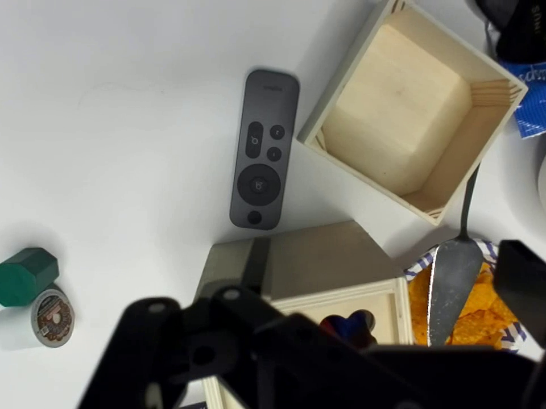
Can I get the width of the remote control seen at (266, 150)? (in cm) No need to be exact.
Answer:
5
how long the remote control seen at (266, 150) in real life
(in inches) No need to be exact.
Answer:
6
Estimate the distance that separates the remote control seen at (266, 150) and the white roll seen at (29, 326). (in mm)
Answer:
242
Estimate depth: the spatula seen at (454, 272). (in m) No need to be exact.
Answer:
0.38
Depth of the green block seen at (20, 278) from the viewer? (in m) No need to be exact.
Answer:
0.34
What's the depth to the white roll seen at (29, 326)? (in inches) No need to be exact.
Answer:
13
